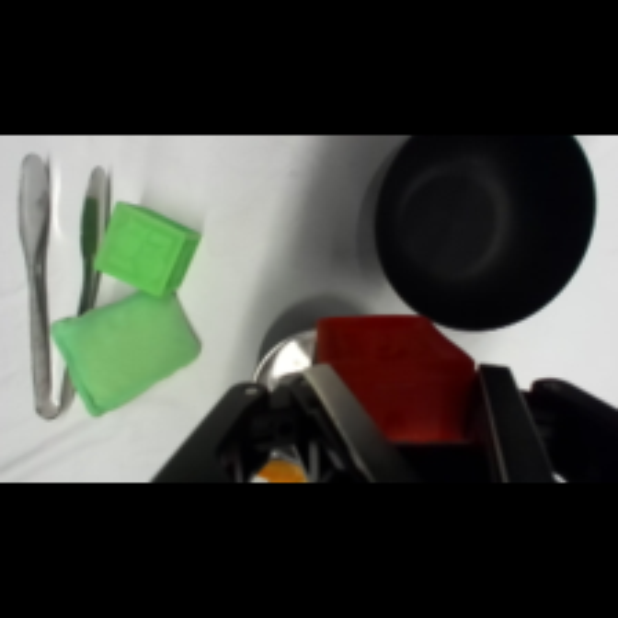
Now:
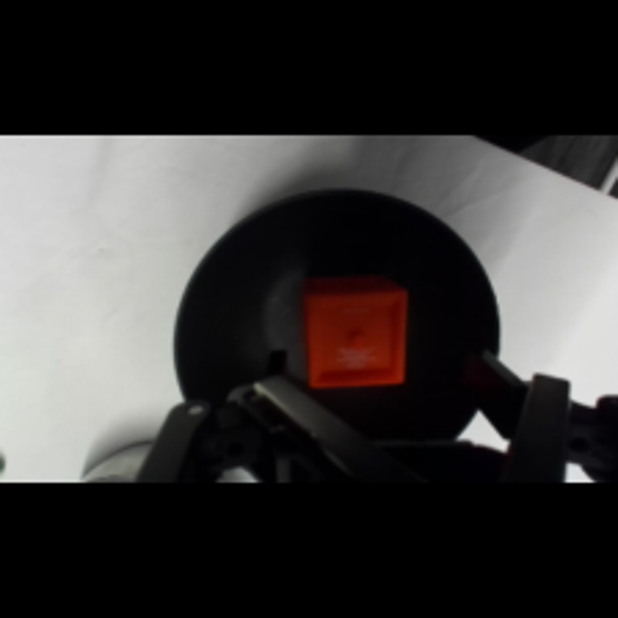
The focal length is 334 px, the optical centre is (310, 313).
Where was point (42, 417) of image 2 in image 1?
[235, 306]
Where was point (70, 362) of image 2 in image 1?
[260, 260]
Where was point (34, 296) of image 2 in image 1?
[240, 208]
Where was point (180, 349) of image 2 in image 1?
[376, 217]
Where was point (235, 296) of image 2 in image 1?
[391, 197]
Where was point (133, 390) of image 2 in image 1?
[303, 282]
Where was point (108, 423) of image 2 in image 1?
[282, 310]
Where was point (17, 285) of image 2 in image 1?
[230, 200]
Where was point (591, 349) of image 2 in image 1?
out of view
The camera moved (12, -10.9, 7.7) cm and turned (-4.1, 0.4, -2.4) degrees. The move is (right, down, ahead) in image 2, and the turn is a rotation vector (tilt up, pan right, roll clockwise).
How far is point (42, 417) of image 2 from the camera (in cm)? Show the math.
Same point in image 1: (235, 306)
Lens distortion: small
Without the rotation = (235, 306) rotated by (4.1, -0.4, 2.4) degrees = (233, 279)
Parallax in x = 233 - 42 = 191 px
Pixels from centre = 233 - 310 = -77 px
Depth = (focal length × move right - pixels from centre × move ahead) / parallax = (334 × 12 - (-77) × 7.7) / 191 = (4008 - (-592.9)) / 191 = 4600.9 / 191 = 24.1 cm
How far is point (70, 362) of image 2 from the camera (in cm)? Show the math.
Same point in image 1: (260, 260)
Lens distortion: small
Without the rotation = (260, 260) rotated by (4.1, -0.4, 2.4) degrees = (260, 233)
Parallax in x = 260 - 70 = 190 px
Pixels from centre = 260 - 310 = -50 px
Depth = (focal length × move right - pixels from centre × move ahead) / parallax = (334 × 12 - (-50) × 7.7) / 190 = (4008 - (-385)) / 190 = 4393 / 190 = 23.1 cm
